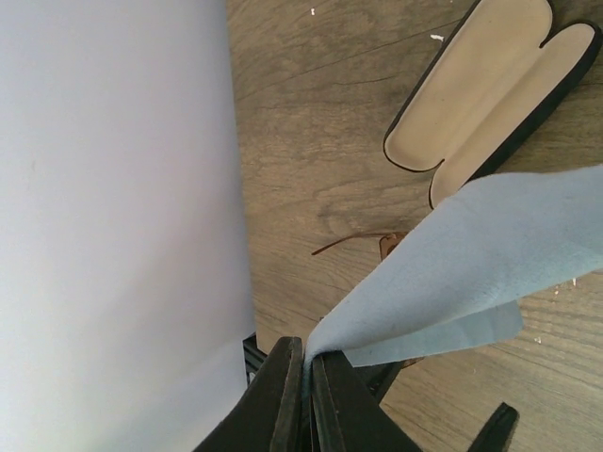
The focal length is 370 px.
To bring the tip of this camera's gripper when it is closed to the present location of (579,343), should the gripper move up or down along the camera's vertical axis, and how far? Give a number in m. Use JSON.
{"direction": "down", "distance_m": 0.058}

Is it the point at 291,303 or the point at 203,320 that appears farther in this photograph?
the point at 203,320

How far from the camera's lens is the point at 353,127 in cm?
42.8

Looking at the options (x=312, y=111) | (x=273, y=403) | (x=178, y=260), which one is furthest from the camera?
(x=178, y=260)

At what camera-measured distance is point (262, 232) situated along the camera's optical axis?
0.628m

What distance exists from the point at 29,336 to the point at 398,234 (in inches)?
21.41

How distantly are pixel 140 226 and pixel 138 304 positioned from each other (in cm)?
13.5

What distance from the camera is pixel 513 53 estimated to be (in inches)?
10.85

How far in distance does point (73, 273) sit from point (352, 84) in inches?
19.41

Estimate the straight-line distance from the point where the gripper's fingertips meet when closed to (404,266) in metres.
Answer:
0.041

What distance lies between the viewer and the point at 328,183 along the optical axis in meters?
0.478

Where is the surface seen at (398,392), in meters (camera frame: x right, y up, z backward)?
(0.120, -0.203, -0.447)

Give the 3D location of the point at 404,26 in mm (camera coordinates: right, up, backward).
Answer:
(102, 194, -355)

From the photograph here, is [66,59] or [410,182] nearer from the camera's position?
[410,182]

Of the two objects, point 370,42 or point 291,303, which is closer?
point 370,42

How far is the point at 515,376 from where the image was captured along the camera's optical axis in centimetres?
32.9

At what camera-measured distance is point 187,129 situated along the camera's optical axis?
648 mm

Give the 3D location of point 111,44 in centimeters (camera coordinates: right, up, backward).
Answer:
(-28.9, 27.9, -55.9)

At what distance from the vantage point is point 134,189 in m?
0.604

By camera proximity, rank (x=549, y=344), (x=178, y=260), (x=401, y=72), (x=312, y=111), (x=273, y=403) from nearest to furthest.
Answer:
(x=273, y=403), (x=549, y=344), (x=401, y=72), (x=312, y=111), (x=178, y=260)

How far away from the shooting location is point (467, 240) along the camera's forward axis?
0.121 m

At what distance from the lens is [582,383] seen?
0.945 ft

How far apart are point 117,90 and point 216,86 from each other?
0.173 metres

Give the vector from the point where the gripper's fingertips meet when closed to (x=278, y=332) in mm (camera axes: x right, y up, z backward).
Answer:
(-39, -154, -552)

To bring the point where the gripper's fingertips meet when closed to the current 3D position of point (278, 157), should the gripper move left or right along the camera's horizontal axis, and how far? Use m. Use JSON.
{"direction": "left", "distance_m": 0.034}

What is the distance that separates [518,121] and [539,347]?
193 millimetres

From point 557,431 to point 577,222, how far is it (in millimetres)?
290
